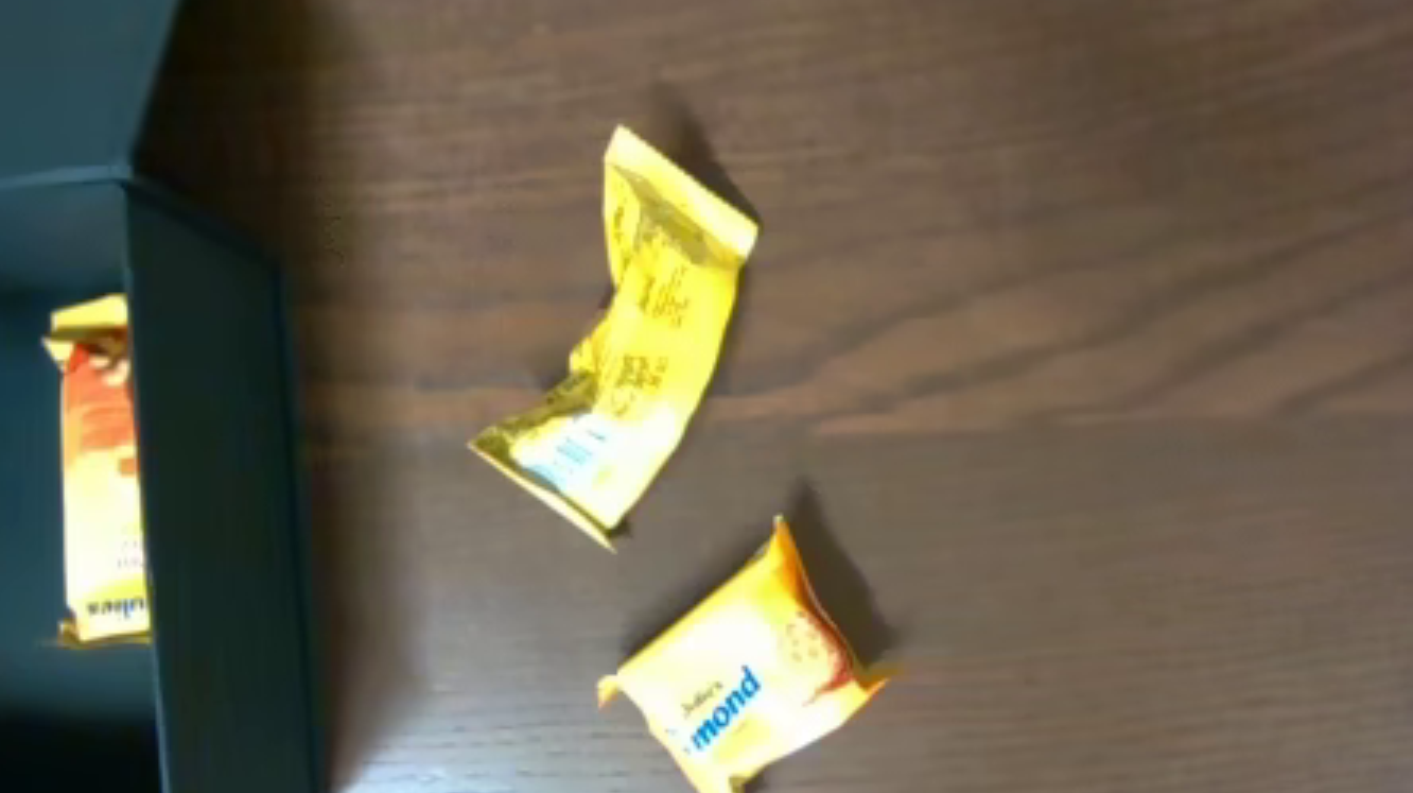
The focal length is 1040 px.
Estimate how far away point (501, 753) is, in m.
0.328
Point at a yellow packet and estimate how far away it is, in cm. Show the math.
Position in the image: (580, 450)
Edges: (548, 503), (696, 182)
Size in the image = √((696 − 548)² + (503 − 182)²) = 353 px
True size ≈ 10.5 cm
Distance = focal length × true size ÷ size in the image = 1040 × 10.5 ÷ 353 = 30.9 cm
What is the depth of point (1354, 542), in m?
0.313
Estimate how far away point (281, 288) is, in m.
0.332
